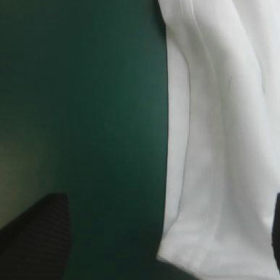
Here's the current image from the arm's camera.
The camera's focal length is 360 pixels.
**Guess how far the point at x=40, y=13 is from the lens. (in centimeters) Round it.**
21 centimeters

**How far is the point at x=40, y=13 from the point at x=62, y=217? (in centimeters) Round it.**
14 centimeters

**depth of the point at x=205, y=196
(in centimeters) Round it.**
20 centimeters

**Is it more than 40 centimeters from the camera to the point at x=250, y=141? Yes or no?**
no

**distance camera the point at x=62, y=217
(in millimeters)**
115 millimeters

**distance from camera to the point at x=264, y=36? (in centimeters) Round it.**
20 centimeters

